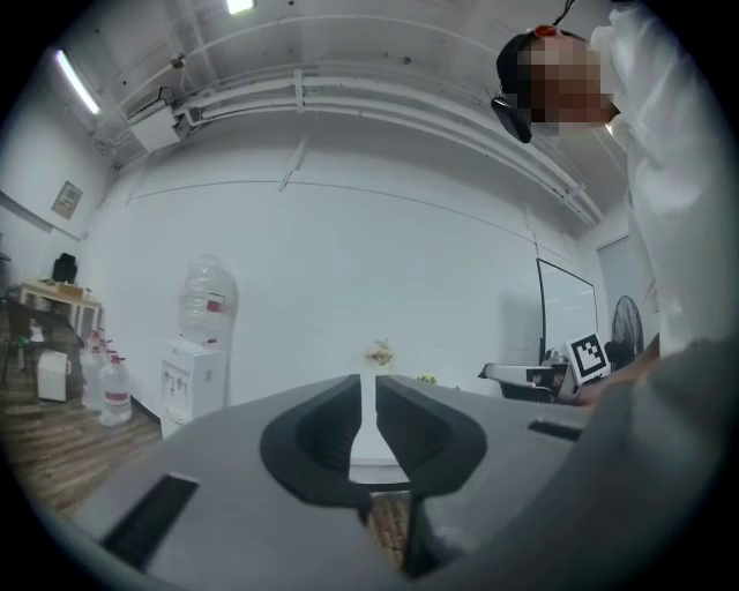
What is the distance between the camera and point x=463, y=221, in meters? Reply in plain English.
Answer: In this image, the depth of point x=463, y=221 is roughly 1.38 m.
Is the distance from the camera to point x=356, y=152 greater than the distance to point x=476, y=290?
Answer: yes
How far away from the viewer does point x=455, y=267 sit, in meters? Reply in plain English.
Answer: Point x=455, y=267 has a depth from the camera of 1.24 m.
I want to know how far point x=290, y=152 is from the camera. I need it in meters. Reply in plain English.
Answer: Seen from the camera, point x=290, y=152 lies at a depth of 1.34 m.
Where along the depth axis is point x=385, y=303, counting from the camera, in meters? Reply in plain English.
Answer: The range from the camera to point x=385, y=303 is 1.10 m.
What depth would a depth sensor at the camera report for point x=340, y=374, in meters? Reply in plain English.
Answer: The camera is separated from point x=340, y=374 by 0.96 m.
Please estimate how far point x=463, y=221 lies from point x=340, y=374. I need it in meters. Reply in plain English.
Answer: Point x=463, y=221 and point x=340, y=374 sit about 1.57 m from each other.
